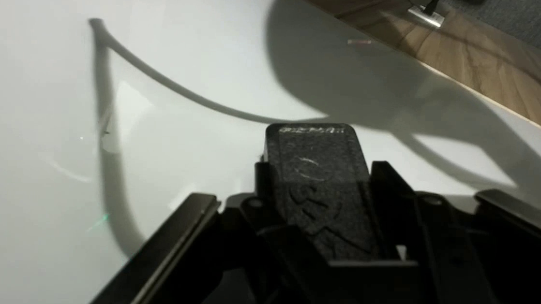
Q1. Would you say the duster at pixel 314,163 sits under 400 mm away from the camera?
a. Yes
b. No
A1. a. Yes

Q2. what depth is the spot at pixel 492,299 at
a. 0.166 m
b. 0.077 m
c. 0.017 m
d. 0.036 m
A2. b. 0.077 m

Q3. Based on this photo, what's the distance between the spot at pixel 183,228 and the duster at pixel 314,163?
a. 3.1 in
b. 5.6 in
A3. a. 3.1 in

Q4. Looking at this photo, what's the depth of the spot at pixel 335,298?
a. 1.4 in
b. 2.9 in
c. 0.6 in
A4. b. 2.9 in

